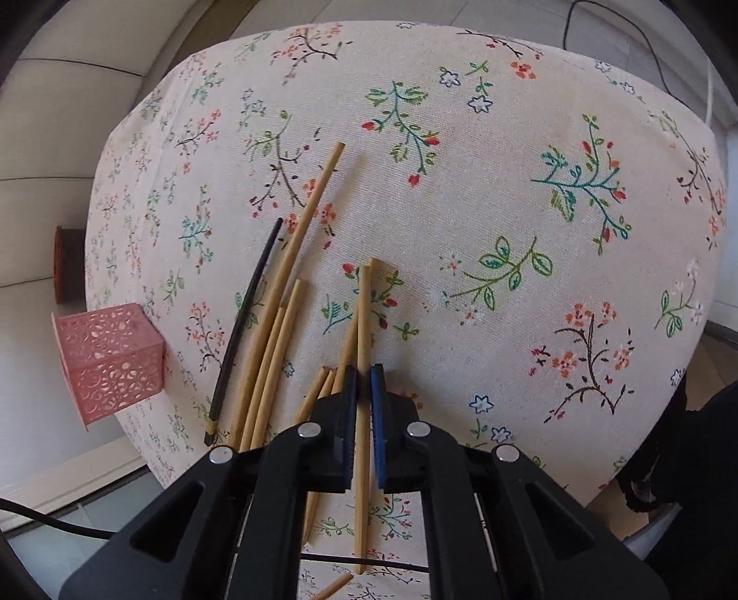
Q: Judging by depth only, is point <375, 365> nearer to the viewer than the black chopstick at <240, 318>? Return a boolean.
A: true
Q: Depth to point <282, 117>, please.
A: Depth: 12.6 centimeters.
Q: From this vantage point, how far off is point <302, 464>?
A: Its depth is about 6.9 centimeters.
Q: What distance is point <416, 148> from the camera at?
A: Point <416, 148> sits about 10.4 centimeters away.
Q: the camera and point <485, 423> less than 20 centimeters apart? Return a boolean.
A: true
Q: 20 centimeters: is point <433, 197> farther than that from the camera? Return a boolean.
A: false
